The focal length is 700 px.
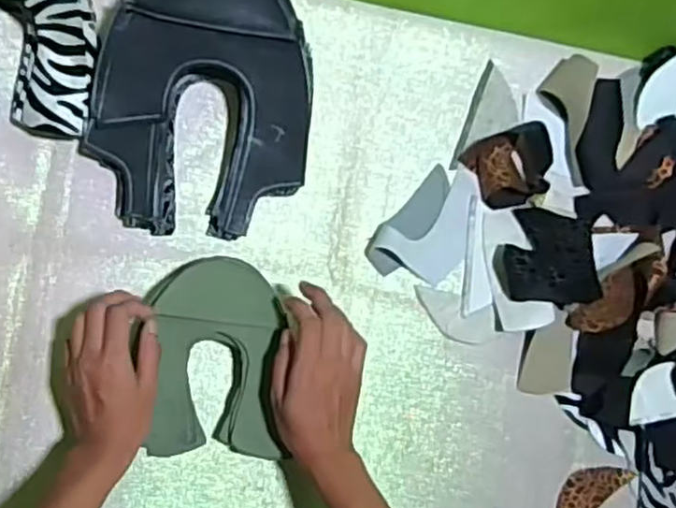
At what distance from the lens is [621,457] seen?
712 millimetres

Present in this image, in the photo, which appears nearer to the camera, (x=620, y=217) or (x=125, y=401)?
(x=125, y=401)

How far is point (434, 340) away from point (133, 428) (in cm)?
30.5

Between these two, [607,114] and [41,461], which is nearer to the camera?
[41,461]

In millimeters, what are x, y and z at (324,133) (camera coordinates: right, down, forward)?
(-17, -111, 702)

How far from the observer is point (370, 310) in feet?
2.224

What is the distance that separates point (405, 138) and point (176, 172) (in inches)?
8.87

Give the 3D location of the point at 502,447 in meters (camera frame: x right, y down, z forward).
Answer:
(0.156, 0.191, 0.690)

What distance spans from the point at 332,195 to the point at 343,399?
0.211m

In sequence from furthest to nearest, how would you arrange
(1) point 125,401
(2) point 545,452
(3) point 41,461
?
(2) point 545,452 > (3) point 41,461 > (1) point 125,401

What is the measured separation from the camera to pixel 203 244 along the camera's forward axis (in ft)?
2.181

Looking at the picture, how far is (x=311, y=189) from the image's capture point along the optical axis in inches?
27.12

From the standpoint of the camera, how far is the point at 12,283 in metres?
0.609

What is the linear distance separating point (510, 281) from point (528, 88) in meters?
0.198

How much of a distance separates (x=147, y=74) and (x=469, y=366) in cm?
40.0

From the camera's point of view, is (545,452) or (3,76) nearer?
(3,76)

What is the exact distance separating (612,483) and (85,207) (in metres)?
0.574

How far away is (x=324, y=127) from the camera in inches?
27.67

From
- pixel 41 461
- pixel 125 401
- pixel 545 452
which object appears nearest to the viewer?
pixel 125 401

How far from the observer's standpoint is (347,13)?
72.5 cm

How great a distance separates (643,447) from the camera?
2.340 ft

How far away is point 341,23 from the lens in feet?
2.366

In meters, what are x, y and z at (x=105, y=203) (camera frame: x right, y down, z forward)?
(-0.217, -0.045, 0.637)
